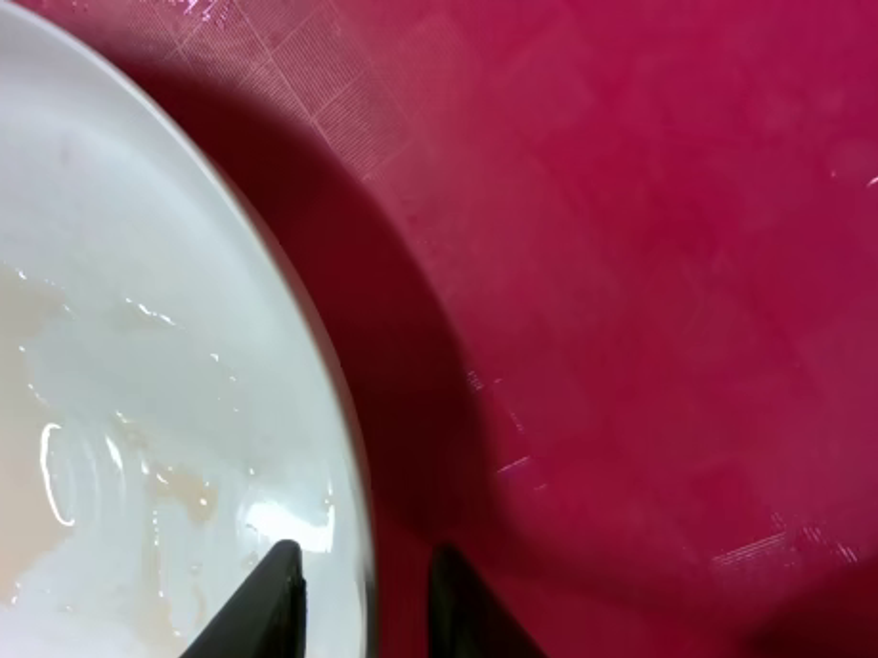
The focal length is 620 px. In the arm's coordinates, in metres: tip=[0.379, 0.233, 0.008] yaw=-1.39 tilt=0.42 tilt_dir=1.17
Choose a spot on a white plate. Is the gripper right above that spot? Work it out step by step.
White plate: pixel (12, 245)
Spot straight below the gripper: (386, 537)
Gap right in the picture ≈ -0.083 m
Gap up in the picture ≈ 0.047 m
Picture right, in the arm's axes = (cos(yaw), sin(yaw)) = (cos(-1.39), sin(-1.39)) = (0.180, -0.984)
Picture up, in the arm's axes = (-sin(yaw), cos(yaw)) = (0.984, 0.180)
Move = gap right * picture right + gap up * picture up = -0.083 * (0.180, -0.984) + 0.047 * (0.984, 0.180) = (0.031, 0.090) m
New position = tip + move = (0.379, 0.233) + (0.031, 0.090) = (0.410, 0.323) m
Length of the move = sqrt(0.031^2 + 0.090^2) = 0.095 m
Lined up (within 0.02 m)? 0.095 >= 0.02, so no
